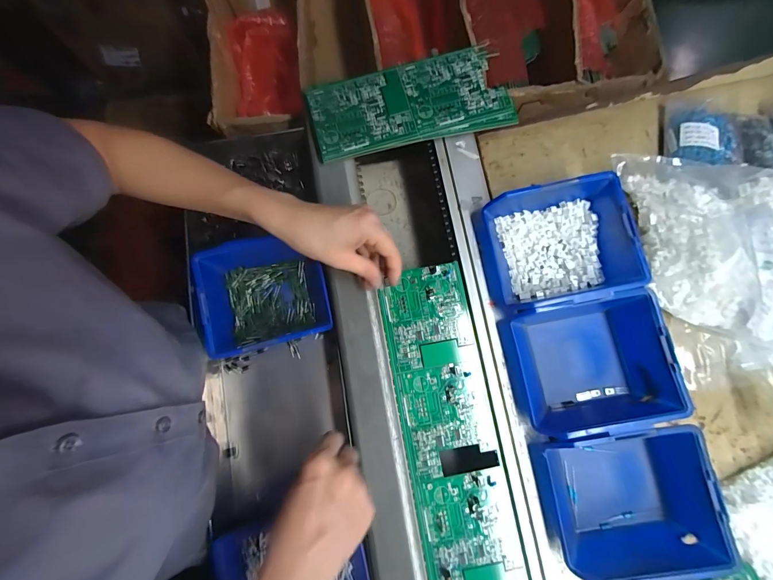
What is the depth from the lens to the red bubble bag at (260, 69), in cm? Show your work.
Opposite edges: (258, 11), (271, 115)
Physical size parallel to the image plane ~ 17.3 cm
Apparent size = sqrt((271 - 258)**2 + (115 - 11)**2) = 105 px
Focal length ~ 350 px
Depth = focal length * physical size / apparent size = 350 * 17.3 / 105 = 57.7 cm
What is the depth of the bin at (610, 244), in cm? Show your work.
Opposite edges: (480, 258), (636, 225)
Physical size parallel to the image plane ~ 16.4 cm
Apparent size = sqrt((636 - 480)**2 + (258 - 225)**2) = 159 px
Depth = focal length * physical size / apparent size = 350 * 16.4 / 159 = 36.1 cm
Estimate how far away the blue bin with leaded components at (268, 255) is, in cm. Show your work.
Opposite edges: (196, 309), (324, 273)
Physical size parallel to the image plane ~ 15.4 cm
Apparent size = sqrt((324 - 196)**2 + (309 - 273)**2) = 133 px
Depth = focal length * physical size / apparent size = 350 * 15.4 / 133 = 40.5 cm
